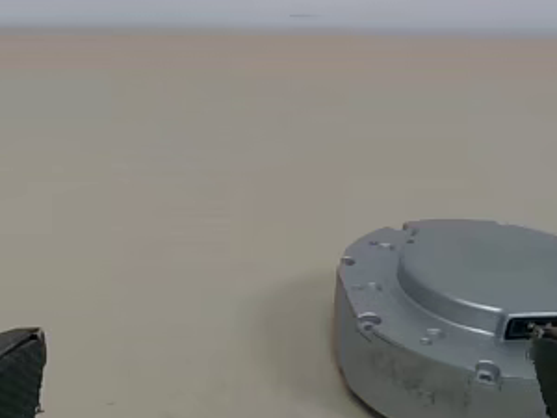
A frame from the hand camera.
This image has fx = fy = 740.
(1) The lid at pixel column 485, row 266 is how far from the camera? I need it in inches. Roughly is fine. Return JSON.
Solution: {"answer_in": 8}
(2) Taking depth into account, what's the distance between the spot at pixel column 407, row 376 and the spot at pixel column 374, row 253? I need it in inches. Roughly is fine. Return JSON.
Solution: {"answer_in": 2}
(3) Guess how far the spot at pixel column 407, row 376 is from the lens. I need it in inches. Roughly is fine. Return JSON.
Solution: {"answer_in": 7}
